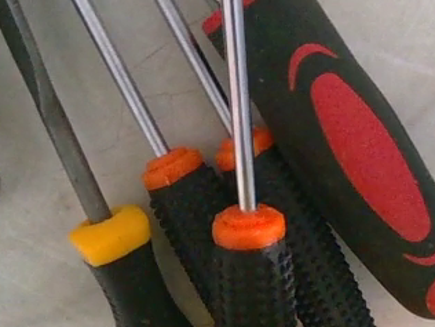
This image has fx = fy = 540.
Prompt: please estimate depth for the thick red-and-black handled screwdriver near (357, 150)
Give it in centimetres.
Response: about 8.3 cm

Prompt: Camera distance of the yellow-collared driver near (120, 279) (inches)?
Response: about 3.6 in

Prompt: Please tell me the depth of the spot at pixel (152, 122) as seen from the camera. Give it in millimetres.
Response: about 96 mm

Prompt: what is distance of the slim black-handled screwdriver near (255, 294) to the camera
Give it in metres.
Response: about 0.080 m

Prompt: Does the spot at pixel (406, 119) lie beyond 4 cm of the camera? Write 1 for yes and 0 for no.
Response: 1

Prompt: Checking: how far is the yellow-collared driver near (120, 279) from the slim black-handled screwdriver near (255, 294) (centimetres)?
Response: about 2.4 cm

